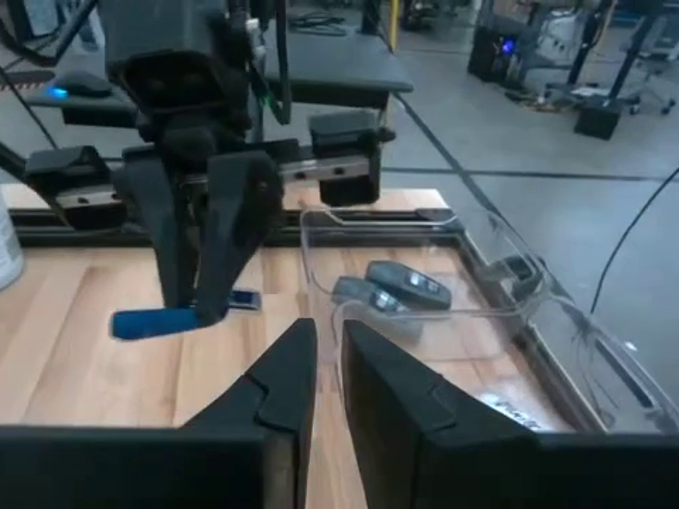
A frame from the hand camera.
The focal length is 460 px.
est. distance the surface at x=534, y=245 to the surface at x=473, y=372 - 2.16 metres
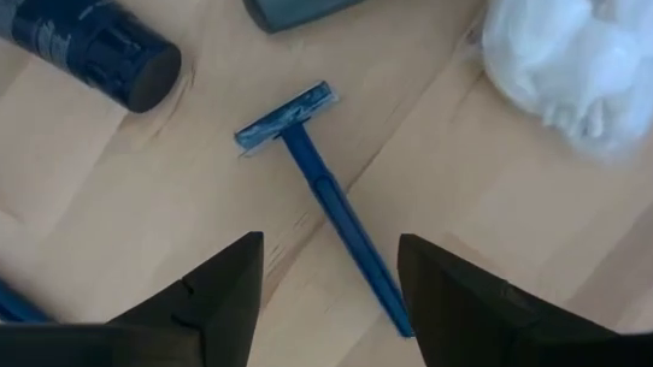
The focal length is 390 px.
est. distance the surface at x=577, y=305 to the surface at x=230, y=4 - 0.20 metres
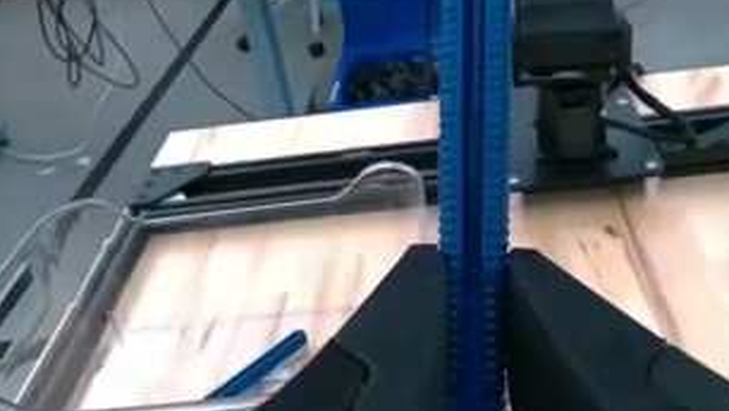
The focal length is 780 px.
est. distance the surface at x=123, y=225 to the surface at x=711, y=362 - 0.45 metres
